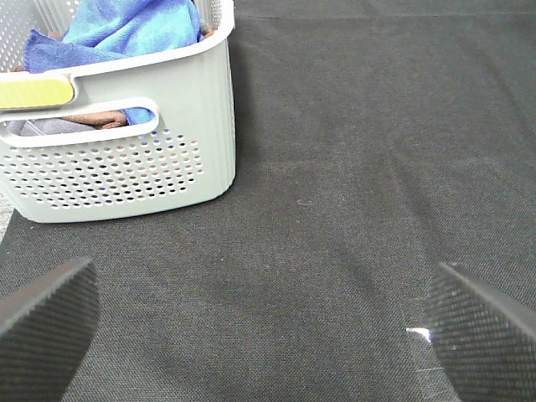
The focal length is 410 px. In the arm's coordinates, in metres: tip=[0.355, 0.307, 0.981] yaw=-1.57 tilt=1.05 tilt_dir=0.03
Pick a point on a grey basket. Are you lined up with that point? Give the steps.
Grey basket: pixel (135, 160)
Going straight down, the gripper lands: below the image
Error right in the image ≈ -0.121 m
Error up in the image ≈ 0.198 m
Image right, in the arm's axes = (cos(yaw), sin(yaw)) = (cos(-1.57), sin(-1.57)) = (0.001, -1.000)
Image up, in the arm's axes = (-sin(yaw), cos(yaw)) = (1.000, 0.001)
Move = error right × image right + error up × image up = -0.121 × (0.001, -1.000) + 0.198 × (1.000, 0.001) = (0.198, 0.121) m
New position = tip + move = (0.355, 0.307) + (0.198, 0.121) = (0.553, 0.428) m
Length of the move = √(0.198² + 0.121²) = 0.232 m
Lined up (within 0.02 m)? 0.232 ≥ 0.02, so no
